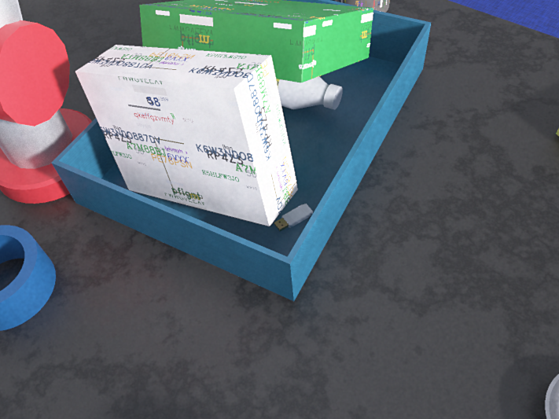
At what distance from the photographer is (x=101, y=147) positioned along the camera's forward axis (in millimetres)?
646

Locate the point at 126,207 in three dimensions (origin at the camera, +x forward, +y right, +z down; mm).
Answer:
(578, -167, -3)

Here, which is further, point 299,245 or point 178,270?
point 178,270

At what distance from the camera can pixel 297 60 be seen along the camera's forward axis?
0.515 meters

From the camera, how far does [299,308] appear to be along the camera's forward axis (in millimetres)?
546

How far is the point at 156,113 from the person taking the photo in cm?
51.7

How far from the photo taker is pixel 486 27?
2.606ft

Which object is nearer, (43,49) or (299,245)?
(299,245)

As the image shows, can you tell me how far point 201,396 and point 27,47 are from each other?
38.6 centimetres

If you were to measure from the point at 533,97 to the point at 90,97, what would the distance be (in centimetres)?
55.2

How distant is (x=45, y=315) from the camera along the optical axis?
560mm

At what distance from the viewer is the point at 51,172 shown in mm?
634

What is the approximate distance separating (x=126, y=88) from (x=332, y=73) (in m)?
0.336

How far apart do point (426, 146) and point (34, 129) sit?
0.466 meters

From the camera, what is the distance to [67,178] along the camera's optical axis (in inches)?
23.68

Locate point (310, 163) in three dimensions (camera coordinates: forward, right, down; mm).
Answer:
(656, 38, -56)

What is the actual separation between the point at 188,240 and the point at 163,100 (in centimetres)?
15.1

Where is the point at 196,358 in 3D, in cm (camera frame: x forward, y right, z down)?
(52.1, -8.1, 14.6)

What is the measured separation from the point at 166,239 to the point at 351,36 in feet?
1.002

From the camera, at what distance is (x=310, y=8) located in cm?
60.1
